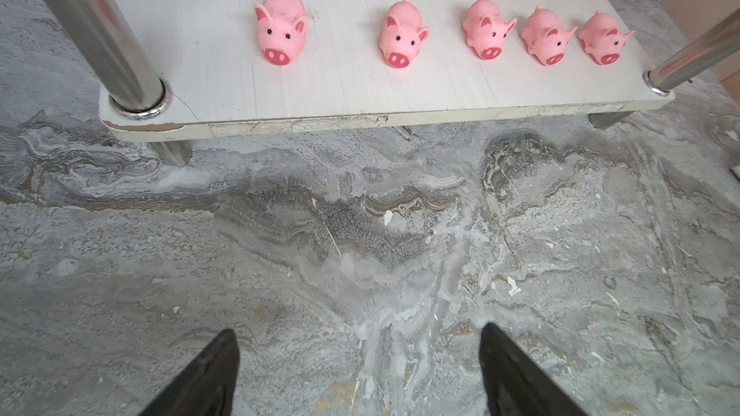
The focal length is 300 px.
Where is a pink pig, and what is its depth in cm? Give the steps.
Position in the image: (283, 22)
Edge pixels: (257, 33), (305, 17)
Size in the image = sqrt((305 - 257)^2 + (33 - 17)^2) = 51 px
Actual size ≈ 3.2 cm
Depth = focal length * actual size / size in the image = 300 * 3.2 / 51 = 18.8 cm
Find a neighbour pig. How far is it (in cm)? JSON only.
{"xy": [603, 40], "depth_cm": 28.1}
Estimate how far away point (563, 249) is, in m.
0.275
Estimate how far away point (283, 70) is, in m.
0.202
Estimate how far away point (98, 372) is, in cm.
16.8
